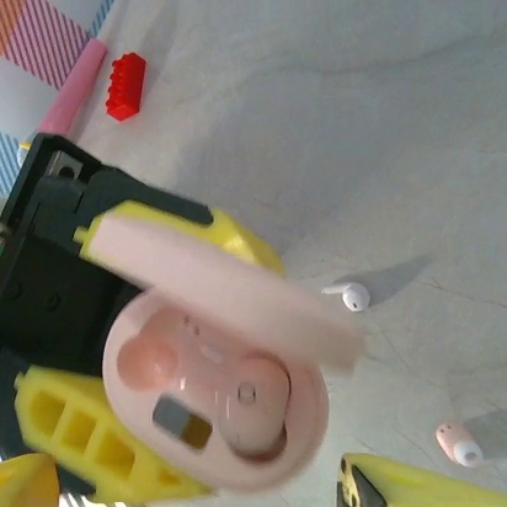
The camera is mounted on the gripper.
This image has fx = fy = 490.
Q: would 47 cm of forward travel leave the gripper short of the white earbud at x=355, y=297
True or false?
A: False
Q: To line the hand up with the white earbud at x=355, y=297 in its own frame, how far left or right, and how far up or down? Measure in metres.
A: 0.098 m to the right; 0.057 m down
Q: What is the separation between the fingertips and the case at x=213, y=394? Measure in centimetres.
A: Approx. 2.4 cm
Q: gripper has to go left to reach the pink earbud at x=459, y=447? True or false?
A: False
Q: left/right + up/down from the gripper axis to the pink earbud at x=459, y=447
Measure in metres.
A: 0.128 m to the right; 0.094 m down
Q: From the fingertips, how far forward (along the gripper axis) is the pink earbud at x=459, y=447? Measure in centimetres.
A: Approx. 10.8 cm
